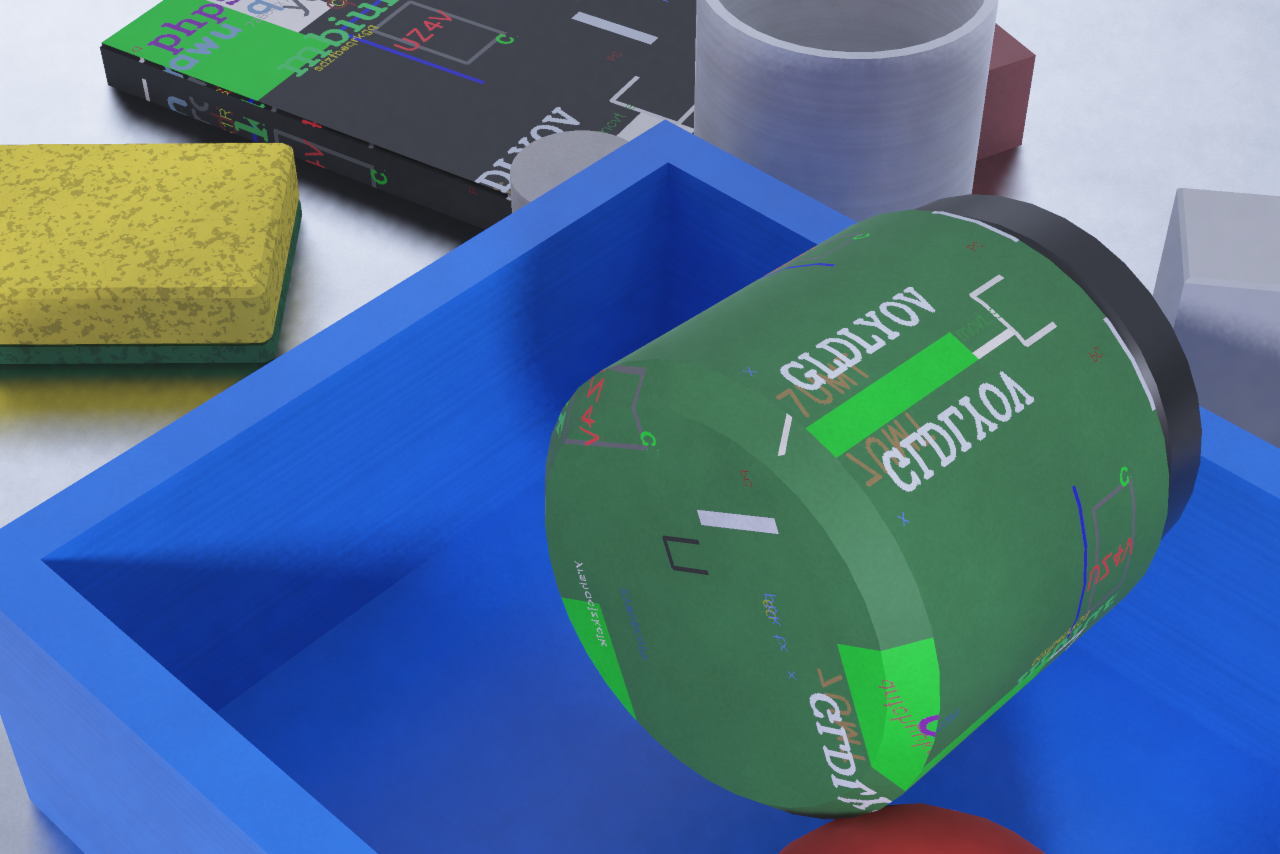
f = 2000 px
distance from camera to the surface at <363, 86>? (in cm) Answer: 60.1
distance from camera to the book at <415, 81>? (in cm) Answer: 60.3
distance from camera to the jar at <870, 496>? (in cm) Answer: 31.1
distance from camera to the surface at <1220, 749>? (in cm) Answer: 43.6
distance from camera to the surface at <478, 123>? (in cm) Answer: 58.7
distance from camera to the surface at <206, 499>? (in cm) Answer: 40.6
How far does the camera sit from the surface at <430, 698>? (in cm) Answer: 44.6
